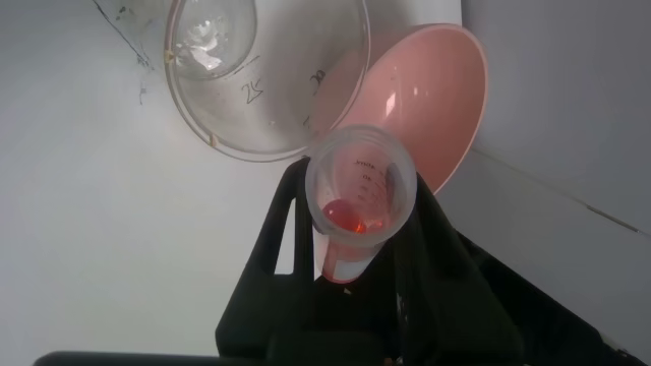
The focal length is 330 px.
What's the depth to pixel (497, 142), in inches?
Depth: 15.6 inches.
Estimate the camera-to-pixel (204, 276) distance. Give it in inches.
It's roughly 11.4 inches from the lens.
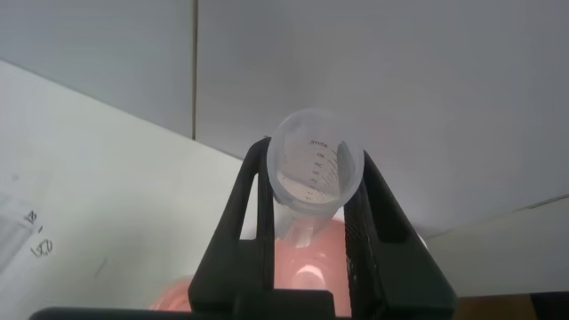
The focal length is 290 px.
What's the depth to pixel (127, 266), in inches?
Depth: 12.7 inches.
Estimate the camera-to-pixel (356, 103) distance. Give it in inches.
It's roughly 10.5 inches from the lens.
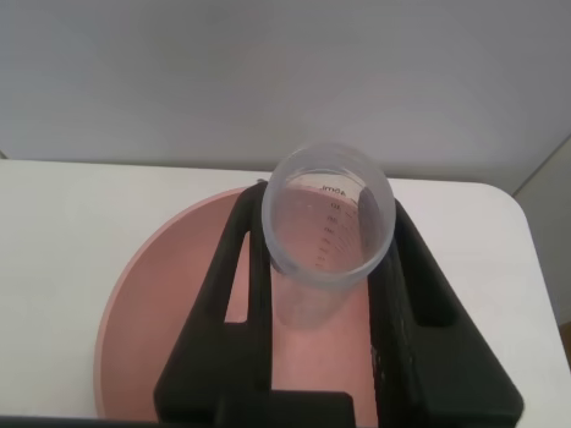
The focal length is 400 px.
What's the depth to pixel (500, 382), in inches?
Depth: 2.7 inches.
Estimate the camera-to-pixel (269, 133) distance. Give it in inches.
It's roughly 10.5 inches from the lens.
